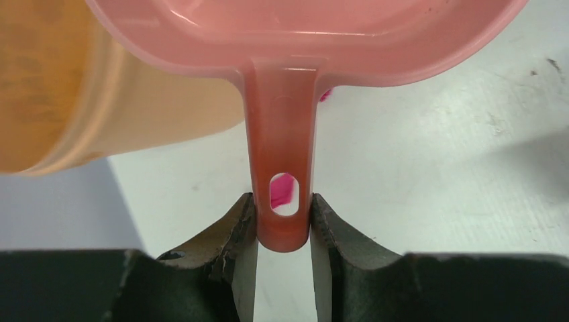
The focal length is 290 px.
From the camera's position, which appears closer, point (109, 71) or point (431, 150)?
point (109, 71)

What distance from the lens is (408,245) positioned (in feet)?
1.144

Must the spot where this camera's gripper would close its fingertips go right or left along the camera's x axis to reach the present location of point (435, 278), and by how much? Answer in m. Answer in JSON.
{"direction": "right", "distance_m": 0.017}

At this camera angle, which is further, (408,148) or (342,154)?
(342,154)

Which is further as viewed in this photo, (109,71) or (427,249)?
(427,249)

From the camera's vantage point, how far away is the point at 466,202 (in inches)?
12.53

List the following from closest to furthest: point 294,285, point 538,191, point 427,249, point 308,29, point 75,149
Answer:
point 308,29 < point 75,149 < point 538,191 < point 427,249 < point 294,285

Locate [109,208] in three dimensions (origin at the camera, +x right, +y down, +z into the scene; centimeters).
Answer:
(-32.3, 7.3, 51.7)

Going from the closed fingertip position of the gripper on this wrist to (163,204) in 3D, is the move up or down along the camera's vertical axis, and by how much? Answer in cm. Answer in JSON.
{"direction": "down", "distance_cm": 4.5}

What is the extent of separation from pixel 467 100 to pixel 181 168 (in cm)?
40.0

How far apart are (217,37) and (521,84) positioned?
309mm

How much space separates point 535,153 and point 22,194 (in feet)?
2.250

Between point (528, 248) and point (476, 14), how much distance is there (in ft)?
1.036

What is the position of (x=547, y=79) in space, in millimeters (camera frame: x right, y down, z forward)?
(248, -85, 276)

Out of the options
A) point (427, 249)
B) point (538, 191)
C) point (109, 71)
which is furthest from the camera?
point (427, 249)

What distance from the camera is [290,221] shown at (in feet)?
0.424

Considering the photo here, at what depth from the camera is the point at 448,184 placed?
32.2 centimetres

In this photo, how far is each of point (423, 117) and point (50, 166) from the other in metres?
0.344

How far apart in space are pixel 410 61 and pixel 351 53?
2.1 centimetres

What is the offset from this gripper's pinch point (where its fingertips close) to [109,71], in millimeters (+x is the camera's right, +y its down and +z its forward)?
(-106, -75, 21)

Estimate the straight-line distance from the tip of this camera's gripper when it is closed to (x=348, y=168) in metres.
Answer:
0.226

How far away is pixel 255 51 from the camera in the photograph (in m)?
0.109

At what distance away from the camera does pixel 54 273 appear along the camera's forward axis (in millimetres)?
32

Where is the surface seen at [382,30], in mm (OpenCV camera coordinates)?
(35, -52, 110)

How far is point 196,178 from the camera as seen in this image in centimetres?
45.4

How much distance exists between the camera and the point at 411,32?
106mm

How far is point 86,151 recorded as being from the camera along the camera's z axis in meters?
0.199
